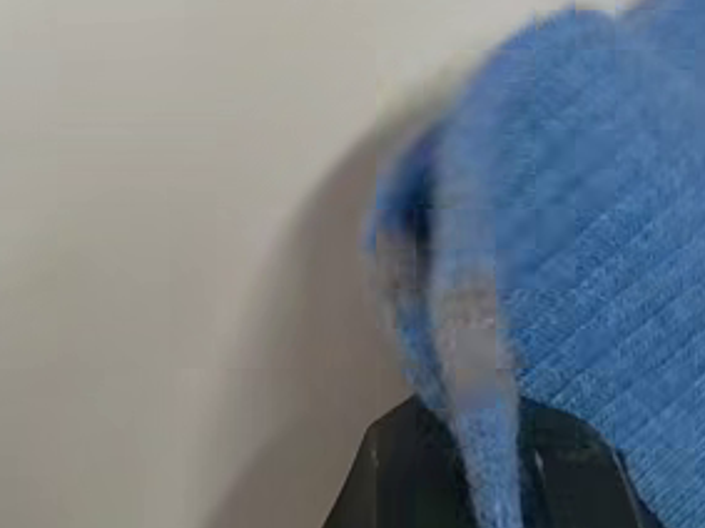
Prompt: Pixel (6,504) vs pixel (232,66), which is nearer the lens? Answer in JSON.
Response: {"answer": "pixel (6,504)"}

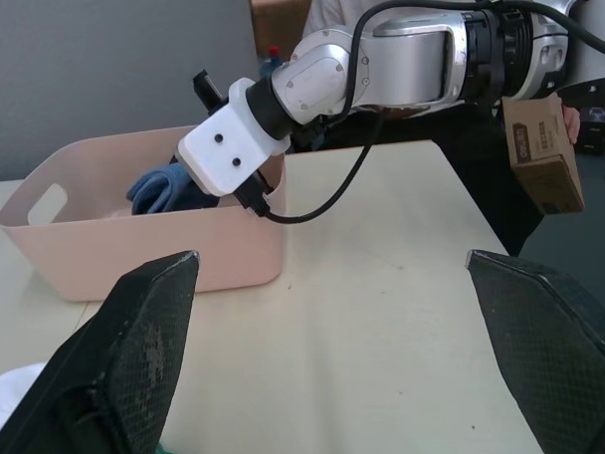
Prompt: Pixel (282,273) vs pixel (484,52), which is nearer the lens? Answer in JSON.
Response: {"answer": "pixel (484,52)"}

